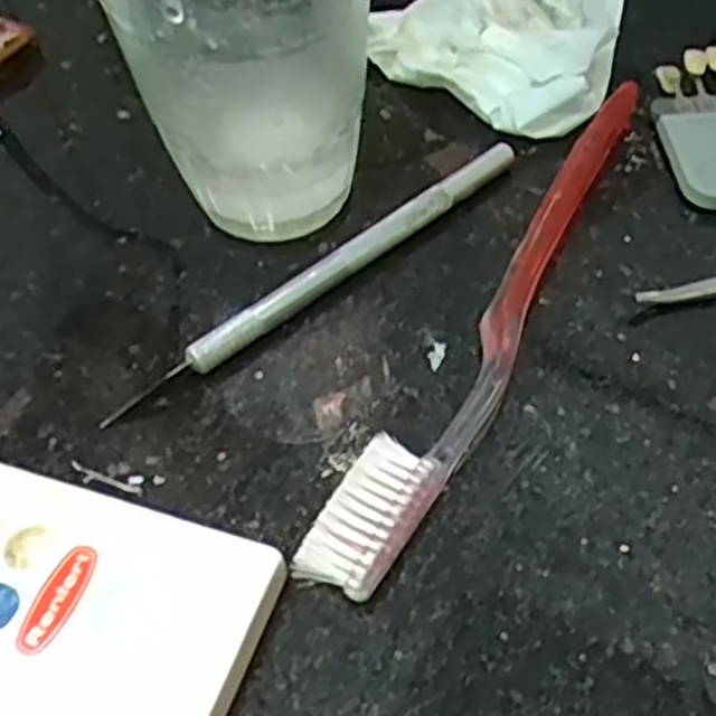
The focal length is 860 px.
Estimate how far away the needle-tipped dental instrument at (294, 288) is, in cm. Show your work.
Edges: (102, 422), (513, 152)
Real span across the view ≈ 13.6 cm
Span in the image = √((513 - 102)² + (422 - 152)²) = 492 px
Distance from the camera = focal length × real span / span in the image = 860 × 13.6 / 492 = 23.8 cm
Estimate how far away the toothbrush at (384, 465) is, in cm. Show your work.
Edges: (636, 92), (299, 580)
Real span across the view ≈ 16.1 cm
Span in the image = √((636 - 299)² + (580 - 92)²) = 593 px
Distance from the camera = focal length × real span / span in the image = 860 × 16.1 / 593 = 23.3 cm
